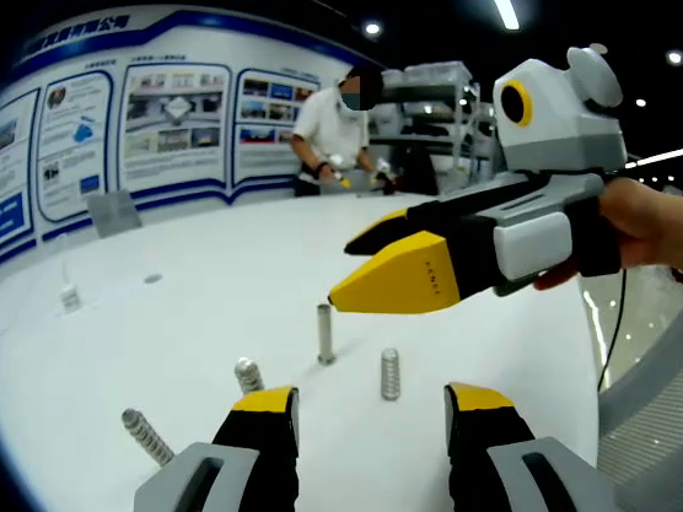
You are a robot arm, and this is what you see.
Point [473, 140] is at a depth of eight feet.
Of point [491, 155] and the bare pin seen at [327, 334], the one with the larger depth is point [491, 155].
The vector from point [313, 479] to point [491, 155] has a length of twelve feet.
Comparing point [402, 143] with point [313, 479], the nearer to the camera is point [313, 479].
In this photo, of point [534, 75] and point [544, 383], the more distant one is point [544, 383].
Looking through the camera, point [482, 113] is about nine feet away.
